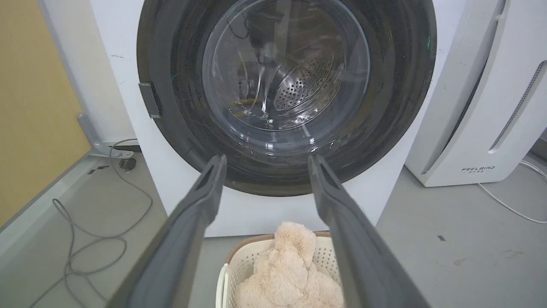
Can you tell me whether the spot at pixel column 450, row 168 or the spot at pixel column 247, row 49 is closer to the camera?
1) the spot at pixel column 247, row 49
2) the spot at pixel column 450, row 168
1)
How distant is the spot at pixel column 492, row 153 from the spot at pixel column 247, row 49?
1) 26 cm
2) 49 cm
3) 93 cm
4) 179 cm
3)
Could you estimate how far the spot at pixel column 245, row 73 is from the camera?
1) 7 cm
2) 22 cm
3) 40 cm
4) 12 cm
3)
How far is the spot at pixel column 492, row 153 from where the picture was taken?
1) 37 cm
2) 71 cm
2)
